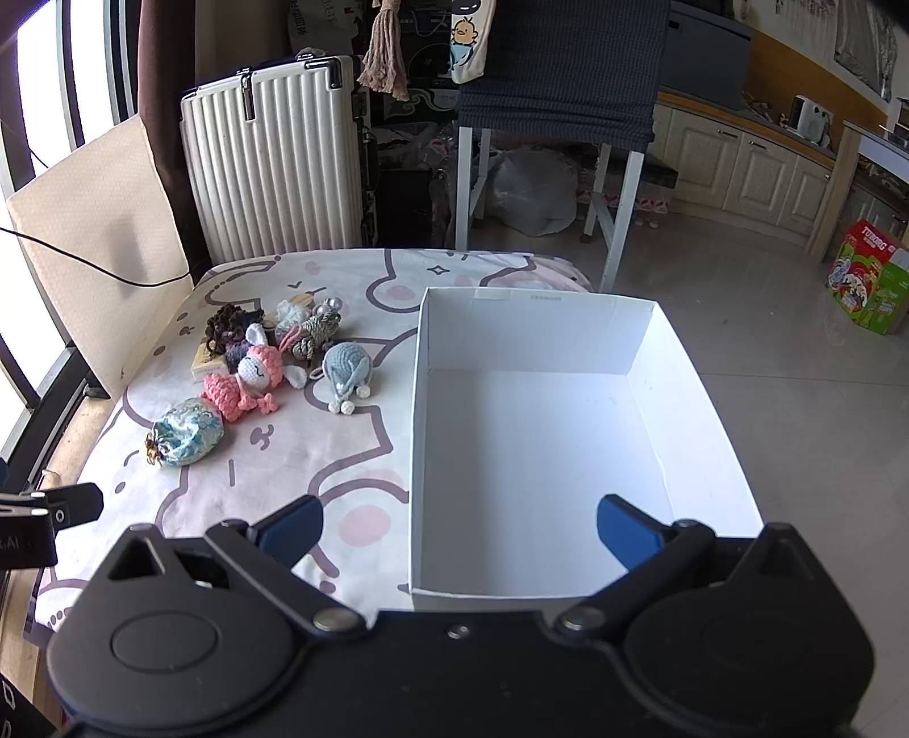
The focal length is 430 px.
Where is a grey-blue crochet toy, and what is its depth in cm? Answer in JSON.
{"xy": [345, 369], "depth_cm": 46.3}
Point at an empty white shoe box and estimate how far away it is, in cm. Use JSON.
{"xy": [545, 437], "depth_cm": 45.6}
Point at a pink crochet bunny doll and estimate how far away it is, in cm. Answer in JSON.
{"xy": [245, 383], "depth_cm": 45.7}
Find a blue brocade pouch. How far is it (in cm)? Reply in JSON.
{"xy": [186, 432], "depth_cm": 40.3}
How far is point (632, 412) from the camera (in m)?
0.488
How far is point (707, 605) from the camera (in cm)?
5.3
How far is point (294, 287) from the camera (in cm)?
65.6
